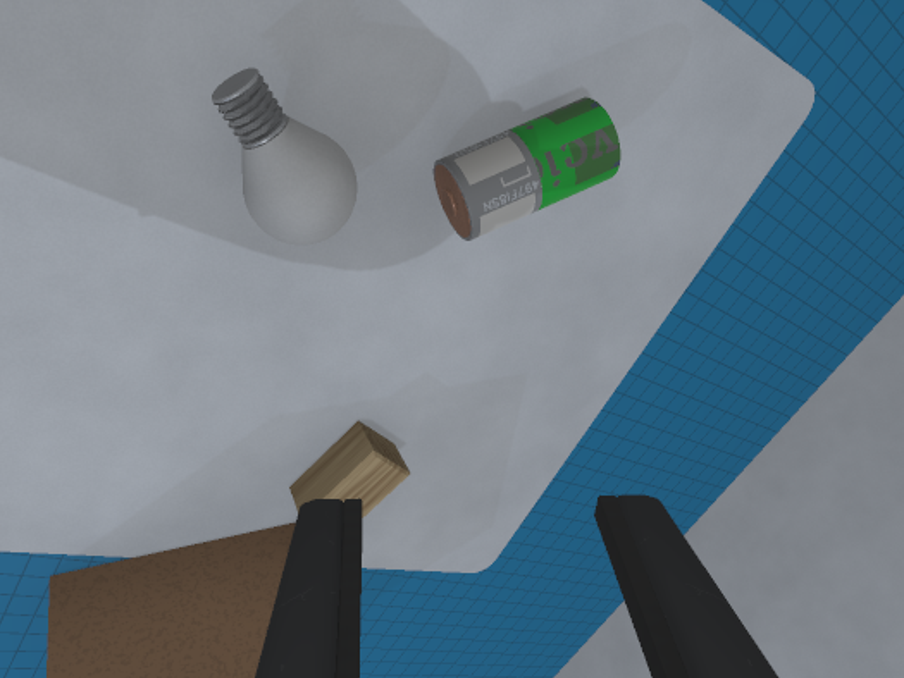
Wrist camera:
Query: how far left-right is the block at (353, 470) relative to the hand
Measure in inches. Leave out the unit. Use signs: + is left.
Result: 1
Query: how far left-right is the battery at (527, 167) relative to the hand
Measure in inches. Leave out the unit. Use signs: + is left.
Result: -1
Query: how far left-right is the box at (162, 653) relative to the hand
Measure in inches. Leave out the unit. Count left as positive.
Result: 3
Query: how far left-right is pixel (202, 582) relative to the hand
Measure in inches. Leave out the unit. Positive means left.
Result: 3
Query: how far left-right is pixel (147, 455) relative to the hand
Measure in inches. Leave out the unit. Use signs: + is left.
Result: 4
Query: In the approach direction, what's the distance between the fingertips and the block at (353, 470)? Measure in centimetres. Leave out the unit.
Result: 12
